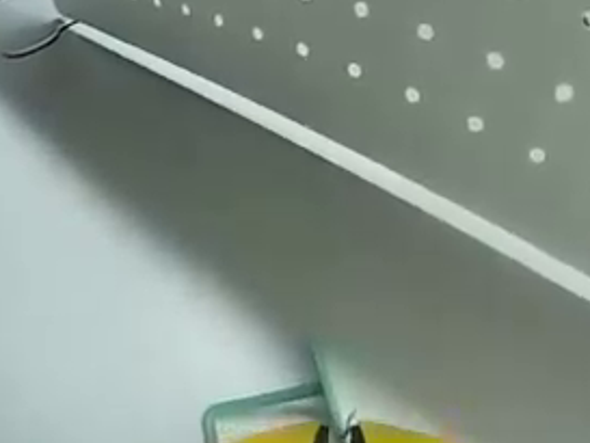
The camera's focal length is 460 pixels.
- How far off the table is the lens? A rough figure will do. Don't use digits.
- five inches
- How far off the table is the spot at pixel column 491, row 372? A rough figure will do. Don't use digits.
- zero inches
